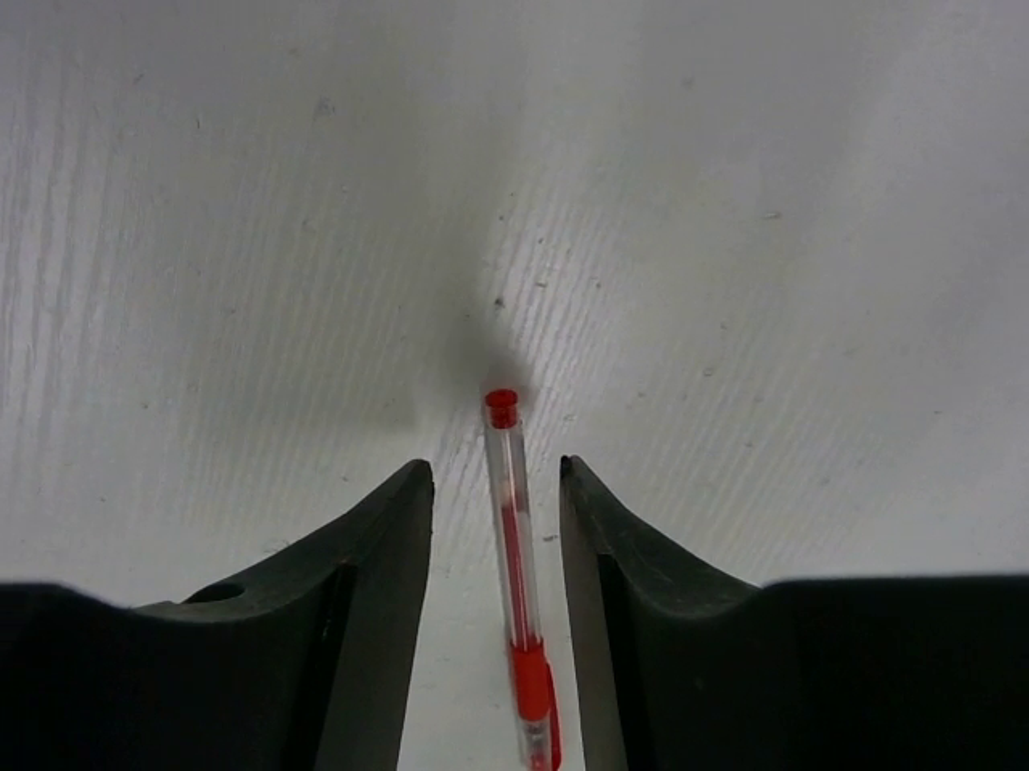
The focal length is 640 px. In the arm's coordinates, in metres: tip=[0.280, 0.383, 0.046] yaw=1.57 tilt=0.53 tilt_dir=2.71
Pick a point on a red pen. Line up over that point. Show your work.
Red pen: pixel (505, 442)
Spot straight below the gripper: (480, 436)
Gap right in the image ≈ 0.007 m
Gap up in the image ≈ -0.002 m
Image right, in the arm's axes = (cos(yaw), sin(yaw)) = (cos(1.57), sin(1.57)) = (0.001, 1.000)
Image up, in the arm's axes = (-sin(yaw), cos(yaw)) = (-1.000, 0.001)
Move = gap right × image right + gap up × image up = 0.007 × (0.001, 1.000) + (-0.002) × (-1.000, 0.001) = (0.002, 0.007) m
New position = tip + move = (0.280, 0.383) + (0.002, 0.007) = (0.282, 0.390) m
Length of the move = √(0.002² + 0.007²) = 0.007 m
Lined up to begin with (within 0.02 m)? 0.007 < 0.02, so yes
